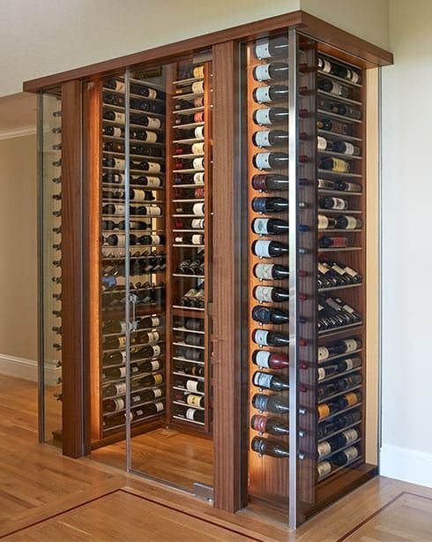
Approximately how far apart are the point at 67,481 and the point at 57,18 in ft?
9.89

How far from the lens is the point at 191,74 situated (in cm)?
385

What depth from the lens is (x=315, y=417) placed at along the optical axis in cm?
368

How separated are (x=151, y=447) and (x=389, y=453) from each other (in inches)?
56.7

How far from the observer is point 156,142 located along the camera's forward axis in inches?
160

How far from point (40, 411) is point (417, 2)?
3646mm

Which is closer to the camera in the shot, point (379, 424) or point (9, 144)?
point (379, 424)

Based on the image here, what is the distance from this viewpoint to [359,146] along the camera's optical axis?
4.05 m

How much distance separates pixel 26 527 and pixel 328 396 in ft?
5.73

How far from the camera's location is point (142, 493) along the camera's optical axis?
13.0 feet

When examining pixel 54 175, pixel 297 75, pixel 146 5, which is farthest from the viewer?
pixel 54 175

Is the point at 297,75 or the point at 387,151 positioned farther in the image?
the point at 387,151

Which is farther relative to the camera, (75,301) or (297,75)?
(75,301)

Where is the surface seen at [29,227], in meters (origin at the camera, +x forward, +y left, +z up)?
(7.05, 1.92, 0.45)

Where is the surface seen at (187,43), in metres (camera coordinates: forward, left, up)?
(3.77, 0.16, 1.25)

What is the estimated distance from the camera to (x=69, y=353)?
4.65 meters

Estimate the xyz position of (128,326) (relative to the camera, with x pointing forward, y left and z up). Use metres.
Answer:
(4.29, 0.55, -0.34)

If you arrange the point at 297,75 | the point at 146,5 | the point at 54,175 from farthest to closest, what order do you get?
1. the point at 54,175
2. the point at 146,5
3. the point at 297,75

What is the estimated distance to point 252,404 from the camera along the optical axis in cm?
369

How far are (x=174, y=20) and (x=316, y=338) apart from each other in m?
1.94

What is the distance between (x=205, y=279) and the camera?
12.6ft

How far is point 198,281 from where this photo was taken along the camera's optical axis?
3.89 metres

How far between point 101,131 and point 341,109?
1.55m
